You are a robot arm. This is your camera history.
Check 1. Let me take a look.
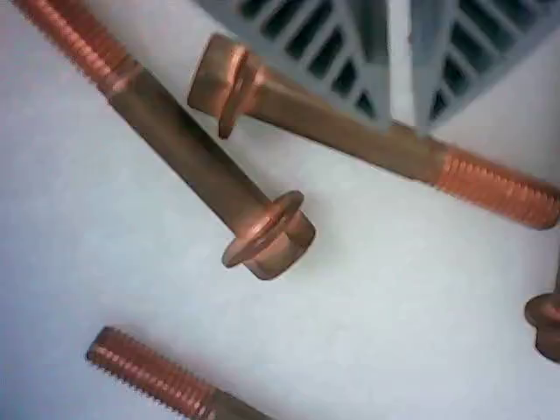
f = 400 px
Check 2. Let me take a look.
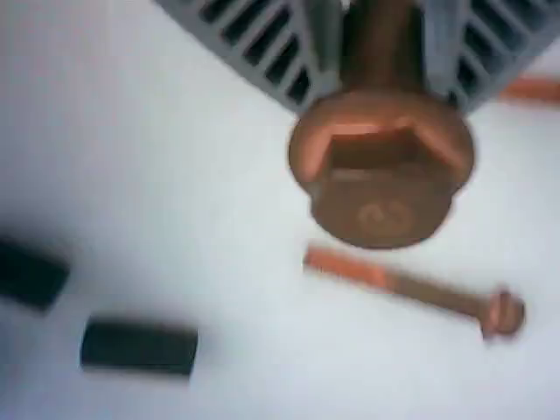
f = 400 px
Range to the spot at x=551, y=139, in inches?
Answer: The depth of the spot at x=551, y=139 is 11 inches.
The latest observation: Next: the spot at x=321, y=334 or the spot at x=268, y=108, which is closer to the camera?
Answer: Looking at the spot at x=321, y=334 and the spot at x=268, y=108, the camera sits closer to the spot at x=321, y=334.
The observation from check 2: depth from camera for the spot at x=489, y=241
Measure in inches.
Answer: In camera coordinates, the spot at x=489, y=241 has a depth of 10 inches.
